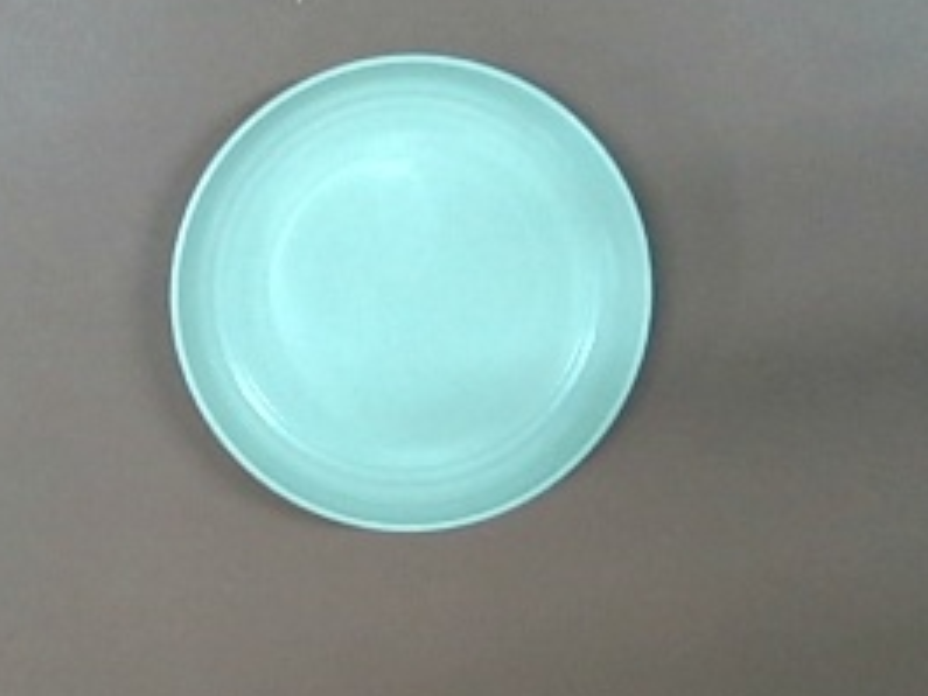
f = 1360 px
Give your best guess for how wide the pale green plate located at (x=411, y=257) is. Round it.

About 18 cm.

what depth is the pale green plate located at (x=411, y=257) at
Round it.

About 54 cm.

